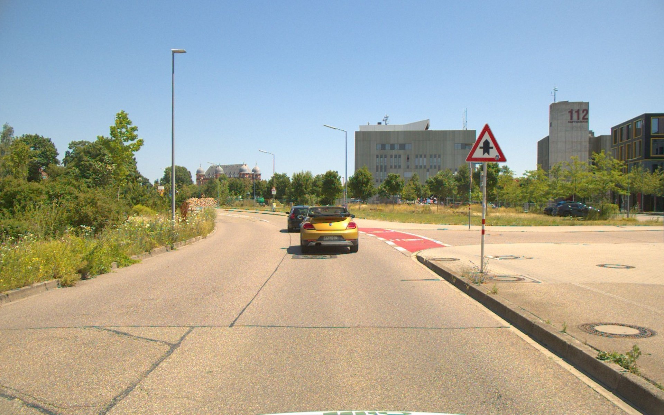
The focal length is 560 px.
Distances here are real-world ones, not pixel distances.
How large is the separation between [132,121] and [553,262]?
21.0 metres

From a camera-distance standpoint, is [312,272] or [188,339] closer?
[188,339]

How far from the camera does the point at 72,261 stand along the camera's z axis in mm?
11449

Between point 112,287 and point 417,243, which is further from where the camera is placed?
point 417,243

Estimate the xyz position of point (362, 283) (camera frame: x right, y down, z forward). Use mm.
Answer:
(485, 1438, 10670)

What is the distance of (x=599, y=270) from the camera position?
11.2m

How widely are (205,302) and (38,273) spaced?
12.7 feet

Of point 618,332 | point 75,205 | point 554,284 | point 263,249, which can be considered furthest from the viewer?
point 75,205

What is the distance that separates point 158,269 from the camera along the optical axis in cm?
1330

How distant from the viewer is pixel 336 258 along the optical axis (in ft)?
50.2

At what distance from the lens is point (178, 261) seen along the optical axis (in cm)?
1524

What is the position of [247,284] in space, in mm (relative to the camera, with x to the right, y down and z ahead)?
(-1680, 1426, 10375)

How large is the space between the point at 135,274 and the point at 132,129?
16.1m

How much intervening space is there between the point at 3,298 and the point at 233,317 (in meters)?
4.20

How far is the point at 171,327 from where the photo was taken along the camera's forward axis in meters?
6.73

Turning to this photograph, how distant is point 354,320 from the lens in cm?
730

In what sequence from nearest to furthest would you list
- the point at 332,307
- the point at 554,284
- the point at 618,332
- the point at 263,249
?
1. the point at 618,332
2. the point at 332,307
3. the point at 554,284
4. the point at 263,249

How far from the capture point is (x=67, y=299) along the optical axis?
9.01 metres

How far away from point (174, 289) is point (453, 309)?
4956mm

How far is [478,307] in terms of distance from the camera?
8.15m

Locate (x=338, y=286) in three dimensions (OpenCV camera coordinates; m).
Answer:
(0.01, 1.42, 10.09)

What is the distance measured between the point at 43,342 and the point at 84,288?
453 cm

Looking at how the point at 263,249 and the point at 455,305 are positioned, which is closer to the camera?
the point at 455,305
